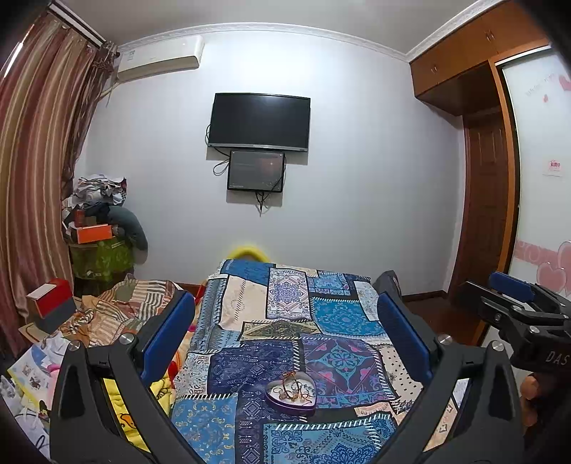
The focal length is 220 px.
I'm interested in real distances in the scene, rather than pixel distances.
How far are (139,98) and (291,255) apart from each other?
6.376 feet

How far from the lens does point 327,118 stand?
1.548m

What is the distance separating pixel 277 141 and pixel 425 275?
74.53 inches

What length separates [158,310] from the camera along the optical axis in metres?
0.856

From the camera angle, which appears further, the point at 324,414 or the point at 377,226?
the point at 377,226

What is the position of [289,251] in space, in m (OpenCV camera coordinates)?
(0.021, 0.163, 1.699)

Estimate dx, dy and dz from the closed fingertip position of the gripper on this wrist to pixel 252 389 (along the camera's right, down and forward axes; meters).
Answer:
(-0.069, 0.284, 0.218)

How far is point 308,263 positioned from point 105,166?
6.575 ft

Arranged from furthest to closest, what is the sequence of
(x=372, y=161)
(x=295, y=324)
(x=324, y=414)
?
(x=372, y=161) → (x=295, y=324) → (x=324, y=414)

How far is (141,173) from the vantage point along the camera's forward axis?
1466mm

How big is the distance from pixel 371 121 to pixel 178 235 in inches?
72.03

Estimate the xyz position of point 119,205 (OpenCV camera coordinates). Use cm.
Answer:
(-128.3, -19.1, 131.7)

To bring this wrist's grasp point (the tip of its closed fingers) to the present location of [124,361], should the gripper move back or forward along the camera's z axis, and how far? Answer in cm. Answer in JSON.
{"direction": "back", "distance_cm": 7.6}

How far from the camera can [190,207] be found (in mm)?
1562

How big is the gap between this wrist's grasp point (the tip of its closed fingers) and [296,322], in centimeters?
62.4

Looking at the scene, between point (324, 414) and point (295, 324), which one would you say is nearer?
point (324, 414)

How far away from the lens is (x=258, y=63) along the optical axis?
141.7 cm

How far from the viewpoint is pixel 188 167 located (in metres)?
1.511

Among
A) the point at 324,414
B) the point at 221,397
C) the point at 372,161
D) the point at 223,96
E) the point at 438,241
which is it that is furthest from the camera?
the point at 438,241

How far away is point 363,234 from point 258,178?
94.7 centimetres

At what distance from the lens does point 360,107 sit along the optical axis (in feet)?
5.105

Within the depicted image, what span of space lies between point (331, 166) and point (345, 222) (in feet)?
1.481

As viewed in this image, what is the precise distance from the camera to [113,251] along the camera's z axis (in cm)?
121.7

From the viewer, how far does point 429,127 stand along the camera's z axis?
1638mm

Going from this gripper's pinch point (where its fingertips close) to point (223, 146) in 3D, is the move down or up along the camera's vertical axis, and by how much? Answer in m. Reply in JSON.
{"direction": "up", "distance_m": 0.633}

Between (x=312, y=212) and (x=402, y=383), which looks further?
(x=312, y=212)

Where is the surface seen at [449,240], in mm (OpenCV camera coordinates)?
(1727, 106, 1851)
